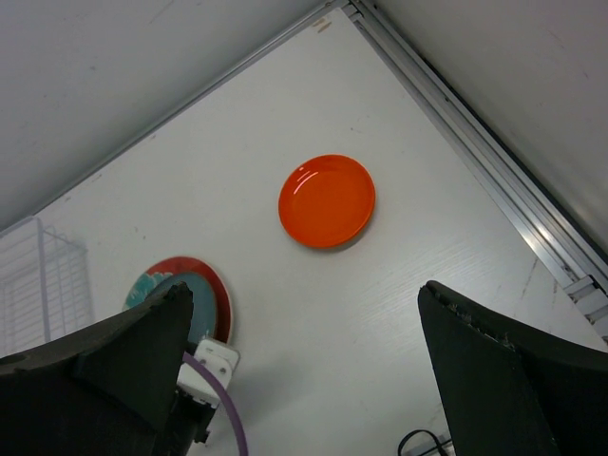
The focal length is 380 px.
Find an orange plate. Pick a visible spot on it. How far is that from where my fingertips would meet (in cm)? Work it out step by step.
Where the fingertips would meet: pixel (303, 289), depth ≈ 14.9 cm
Orange plate: pixel (328, 197), depth ≈ 57.8 cm
Ahead = object depth - fingertip depth = 57.8 - 14.9 = 42.9 cm
Right of the fingertips ≈ 3.2 cm
Down from the fingertips ≈ -7.5 cm
Straight-line distance = √(ahead² + right² + down²) = √(42.9² + 3.2² + (-7.5)²) = 43.7 cm
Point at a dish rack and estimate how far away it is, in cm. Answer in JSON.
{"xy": [45, 294], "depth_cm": 70.4}
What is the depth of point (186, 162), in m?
0.70
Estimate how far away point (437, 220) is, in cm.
52.9
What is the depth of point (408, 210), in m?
0.55
